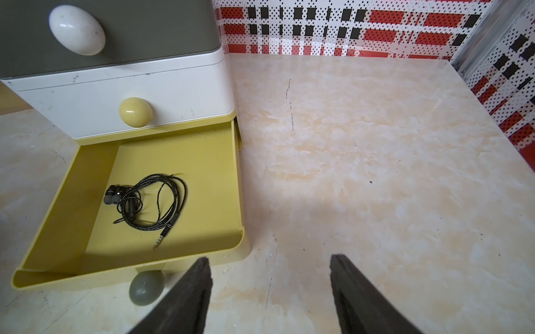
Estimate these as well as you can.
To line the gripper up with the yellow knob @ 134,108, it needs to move 0.138 m left.
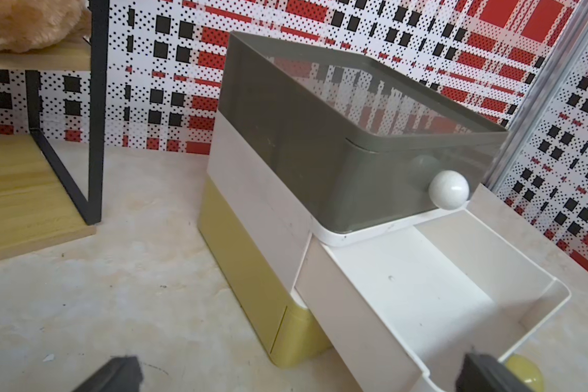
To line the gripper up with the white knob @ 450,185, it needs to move 0.113 m right.
